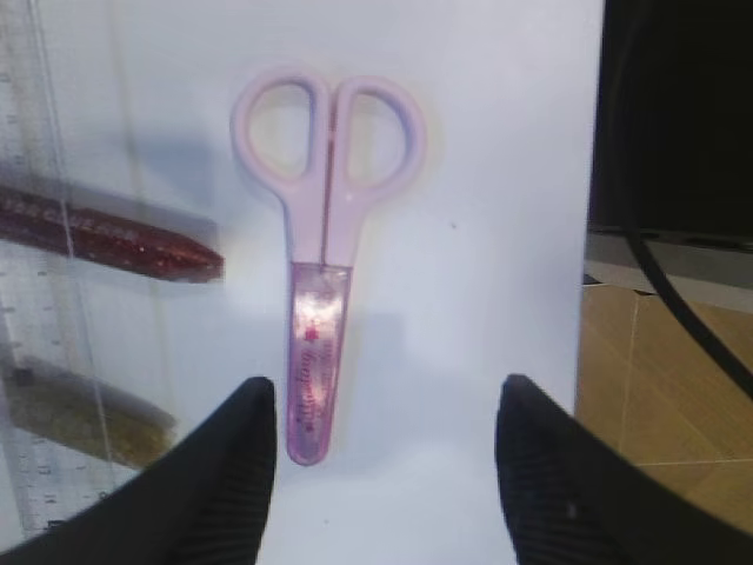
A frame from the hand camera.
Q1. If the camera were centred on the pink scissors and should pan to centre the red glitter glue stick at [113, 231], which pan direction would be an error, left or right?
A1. Right

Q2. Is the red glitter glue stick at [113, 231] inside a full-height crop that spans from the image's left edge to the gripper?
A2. Yes

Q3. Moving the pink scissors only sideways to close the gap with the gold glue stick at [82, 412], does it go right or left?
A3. Left

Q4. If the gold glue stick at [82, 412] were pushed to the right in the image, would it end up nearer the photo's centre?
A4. Yes

